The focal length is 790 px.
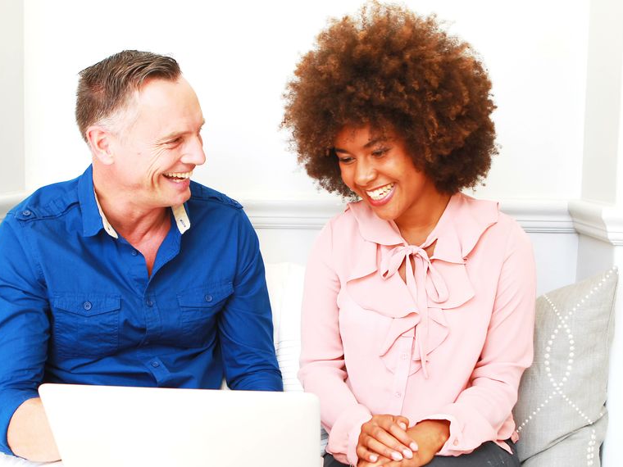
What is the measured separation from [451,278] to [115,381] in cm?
73

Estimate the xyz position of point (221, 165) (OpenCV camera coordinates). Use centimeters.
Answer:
(-25, -19, 216)

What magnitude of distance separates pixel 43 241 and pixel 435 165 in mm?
801

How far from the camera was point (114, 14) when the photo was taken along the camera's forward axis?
2139 mm

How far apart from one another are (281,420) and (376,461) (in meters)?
0.47

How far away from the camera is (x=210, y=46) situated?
2130 mm

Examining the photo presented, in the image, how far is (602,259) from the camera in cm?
191

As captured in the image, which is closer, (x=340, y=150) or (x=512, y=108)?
(x=340, y=150)

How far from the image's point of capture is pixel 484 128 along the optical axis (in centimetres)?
159

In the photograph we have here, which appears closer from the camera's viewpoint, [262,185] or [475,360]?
[475,360]

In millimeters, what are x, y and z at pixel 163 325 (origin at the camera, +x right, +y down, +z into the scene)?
(-312, 194, 1656)

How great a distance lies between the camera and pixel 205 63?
2134 mm

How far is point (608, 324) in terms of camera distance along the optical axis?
1734 mm

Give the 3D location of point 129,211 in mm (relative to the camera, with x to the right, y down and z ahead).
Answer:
(-386, -46, 1667)

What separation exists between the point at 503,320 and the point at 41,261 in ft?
3.03

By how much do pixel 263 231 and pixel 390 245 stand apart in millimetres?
639

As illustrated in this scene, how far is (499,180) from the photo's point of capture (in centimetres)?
211

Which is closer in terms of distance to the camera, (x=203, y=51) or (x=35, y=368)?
(x=35, y=368)

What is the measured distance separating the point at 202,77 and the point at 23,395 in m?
1.01

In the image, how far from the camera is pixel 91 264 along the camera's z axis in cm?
162

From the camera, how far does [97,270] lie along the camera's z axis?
1.62m
